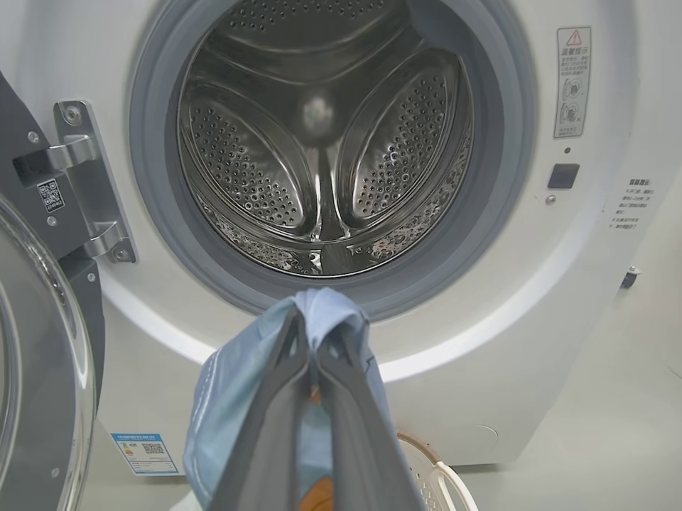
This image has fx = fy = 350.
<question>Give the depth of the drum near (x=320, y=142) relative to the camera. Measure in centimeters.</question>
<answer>60.7 centimeters</answer>
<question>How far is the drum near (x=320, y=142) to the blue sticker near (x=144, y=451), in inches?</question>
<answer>21.2 inches</answer>
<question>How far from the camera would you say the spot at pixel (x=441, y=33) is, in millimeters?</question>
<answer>297 millimeters</answer>
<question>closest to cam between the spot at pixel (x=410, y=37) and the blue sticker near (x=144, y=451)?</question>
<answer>the blue sticker near (x=144, y=451)</answer>
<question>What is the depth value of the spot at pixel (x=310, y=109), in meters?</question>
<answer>0.573 meters</answer>
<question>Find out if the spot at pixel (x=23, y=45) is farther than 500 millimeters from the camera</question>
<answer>no</answer>
